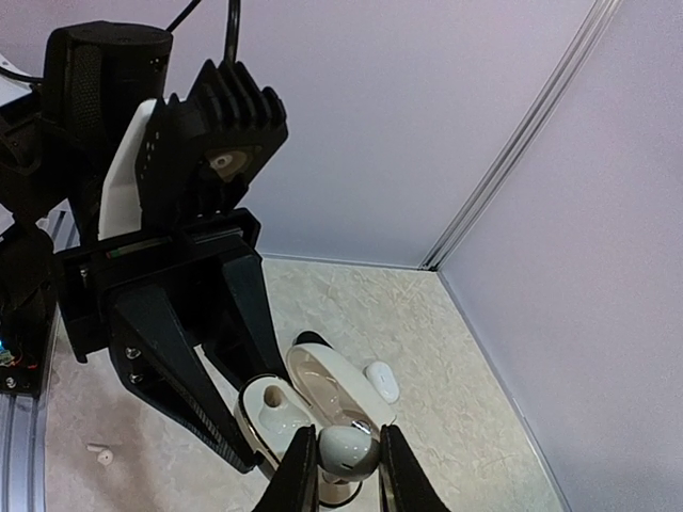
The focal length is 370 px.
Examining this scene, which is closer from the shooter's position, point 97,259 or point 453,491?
point 97,259

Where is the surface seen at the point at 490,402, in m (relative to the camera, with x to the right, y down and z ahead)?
(0.259, 0.260, 0.567)

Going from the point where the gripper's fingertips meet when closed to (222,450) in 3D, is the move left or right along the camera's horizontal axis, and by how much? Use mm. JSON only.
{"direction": "left", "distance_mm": 46}

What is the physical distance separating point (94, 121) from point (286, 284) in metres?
0.46

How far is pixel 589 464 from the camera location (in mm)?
450

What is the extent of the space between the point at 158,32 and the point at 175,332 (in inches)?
5.93

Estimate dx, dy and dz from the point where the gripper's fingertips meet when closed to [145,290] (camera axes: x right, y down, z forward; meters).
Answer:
(-0.072, -0.040, 0.025)

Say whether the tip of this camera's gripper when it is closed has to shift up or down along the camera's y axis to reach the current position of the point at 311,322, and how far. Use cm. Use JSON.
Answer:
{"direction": "down", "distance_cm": 5.1}

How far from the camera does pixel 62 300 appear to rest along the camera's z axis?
114mm

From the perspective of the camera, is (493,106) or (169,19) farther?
(493,106)

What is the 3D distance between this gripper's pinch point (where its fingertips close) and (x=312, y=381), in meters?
0.03

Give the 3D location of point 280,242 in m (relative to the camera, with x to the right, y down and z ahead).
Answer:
(-0.116, -0.022, 0.671)

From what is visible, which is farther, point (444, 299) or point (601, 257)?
point (444, 299)

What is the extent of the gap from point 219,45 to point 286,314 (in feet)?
1.28

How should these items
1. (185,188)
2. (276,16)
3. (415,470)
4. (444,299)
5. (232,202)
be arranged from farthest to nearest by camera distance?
(444,299) > (276,16) > (232,202) > (185,188) > (415,470)

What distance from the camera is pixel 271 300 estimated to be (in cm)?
54.4

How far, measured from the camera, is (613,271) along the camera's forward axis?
0.48 metres

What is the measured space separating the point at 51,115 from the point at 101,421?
1.039 feet

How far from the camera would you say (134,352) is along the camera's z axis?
0.13 m

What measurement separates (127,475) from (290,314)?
12.86 inches

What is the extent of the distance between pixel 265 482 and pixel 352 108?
51.6 cm

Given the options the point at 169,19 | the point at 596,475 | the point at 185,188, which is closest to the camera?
the point at 185,188

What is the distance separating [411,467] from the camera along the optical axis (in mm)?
69

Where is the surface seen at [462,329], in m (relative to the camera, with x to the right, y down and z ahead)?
(0.239, 0.149, 0.689)

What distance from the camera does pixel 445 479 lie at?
0.42 m

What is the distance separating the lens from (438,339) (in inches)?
25.06

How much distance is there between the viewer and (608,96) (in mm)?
483
